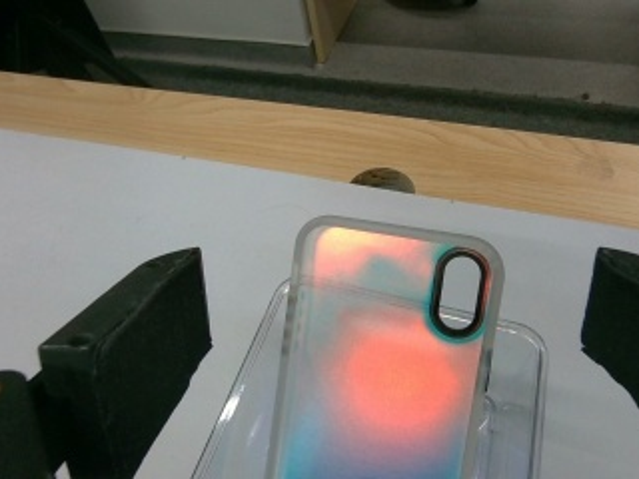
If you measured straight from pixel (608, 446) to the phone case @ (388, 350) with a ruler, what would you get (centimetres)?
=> Around 11.8 centimetres, point to point.
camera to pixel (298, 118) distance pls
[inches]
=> 14.7 inches from the camera.
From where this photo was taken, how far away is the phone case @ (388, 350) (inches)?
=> Close to 5.9 inches.
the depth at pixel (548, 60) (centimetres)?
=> Its depth is about 129.5 centimetres.
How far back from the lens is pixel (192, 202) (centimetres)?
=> Pixel (192, 202) sits about 30.6 centimetres away.
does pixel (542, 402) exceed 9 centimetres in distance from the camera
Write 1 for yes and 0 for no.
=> 1
